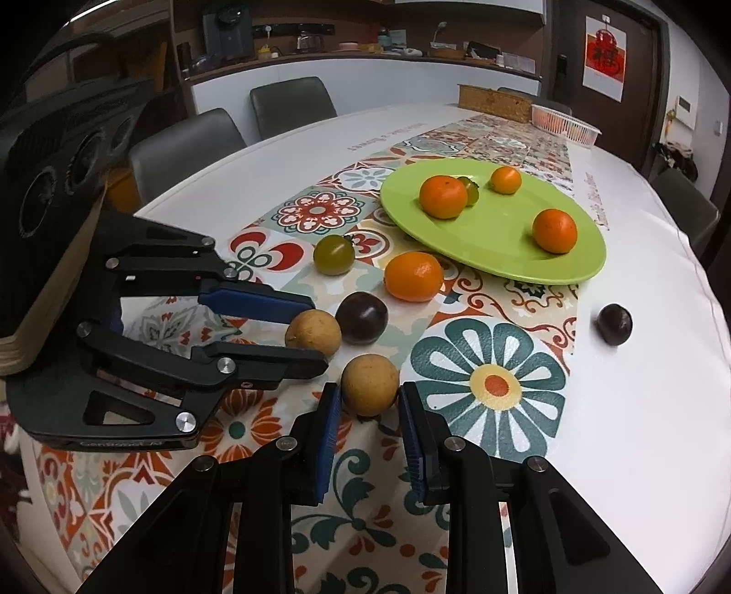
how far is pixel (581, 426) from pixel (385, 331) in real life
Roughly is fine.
13 centimeters
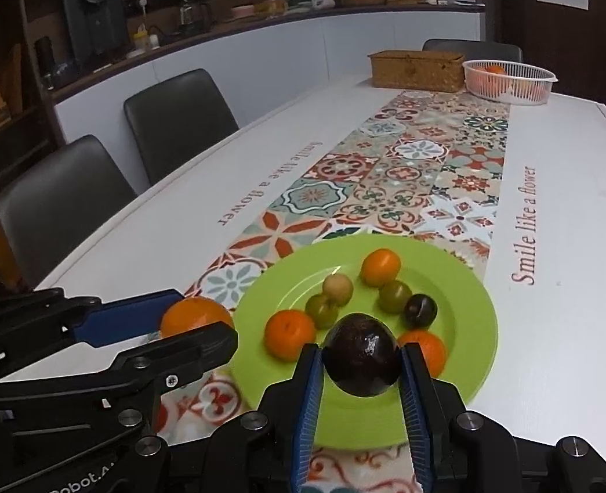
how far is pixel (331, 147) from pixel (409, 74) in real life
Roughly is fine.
45 centimeters
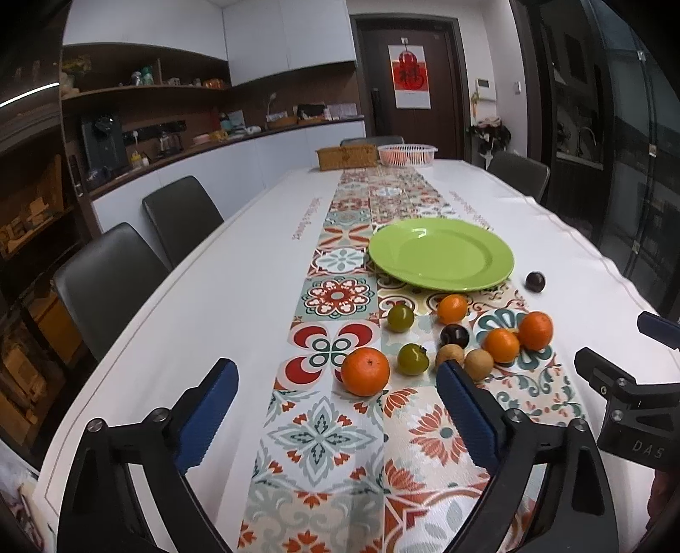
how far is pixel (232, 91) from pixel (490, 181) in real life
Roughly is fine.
217 centimeters
